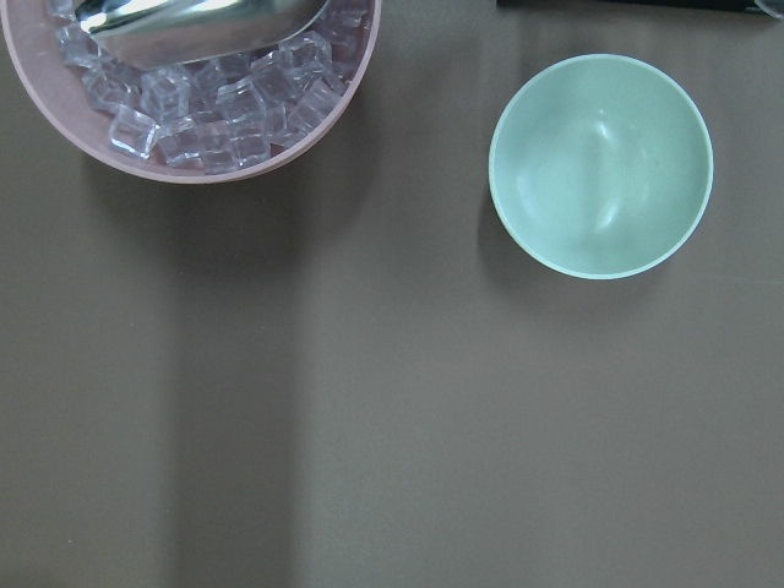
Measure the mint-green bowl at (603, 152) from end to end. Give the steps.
Physical span ~ 13.6 cm
Edge pixels: (600, 54), (600, 278)
Span in pixels = 278 - 54 = 224 px
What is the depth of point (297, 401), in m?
0.395
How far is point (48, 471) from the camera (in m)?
0.392
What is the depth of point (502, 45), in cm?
39.6
